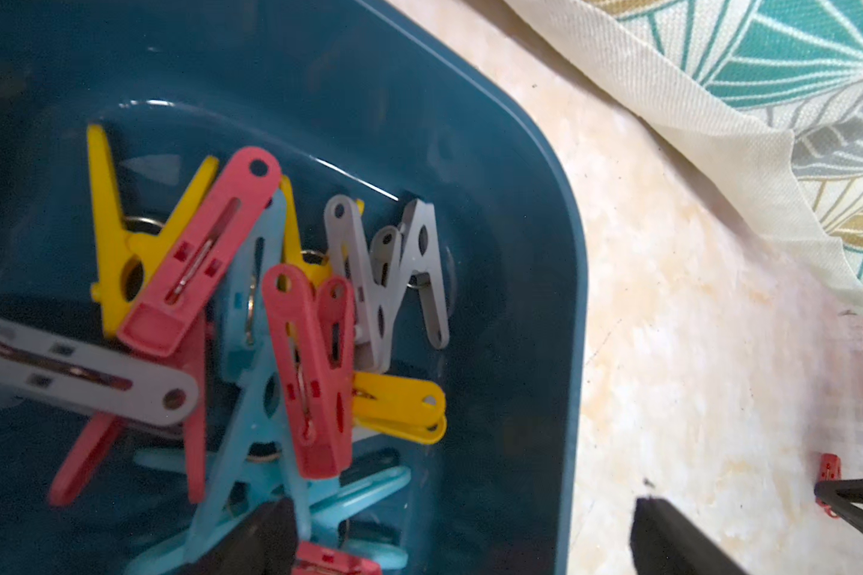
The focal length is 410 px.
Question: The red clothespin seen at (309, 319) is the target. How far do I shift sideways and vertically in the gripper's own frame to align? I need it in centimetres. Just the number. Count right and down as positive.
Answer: -4, -3

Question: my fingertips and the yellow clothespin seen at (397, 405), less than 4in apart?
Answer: Yes

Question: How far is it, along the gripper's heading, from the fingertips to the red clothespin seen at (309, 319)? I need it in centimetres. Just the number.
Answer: 3

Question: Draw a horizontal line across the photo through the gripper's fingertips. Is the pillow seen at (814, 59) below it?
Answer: No

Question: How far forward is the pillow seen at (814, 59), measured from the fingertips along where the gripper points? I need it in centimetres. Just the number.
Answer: 12

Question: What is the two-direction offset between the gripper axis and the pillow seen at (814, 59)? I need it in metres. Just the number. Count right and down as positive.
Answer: +0.14, -0.09

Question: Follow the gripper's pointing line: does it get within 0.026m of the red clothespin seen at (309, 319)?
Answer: No

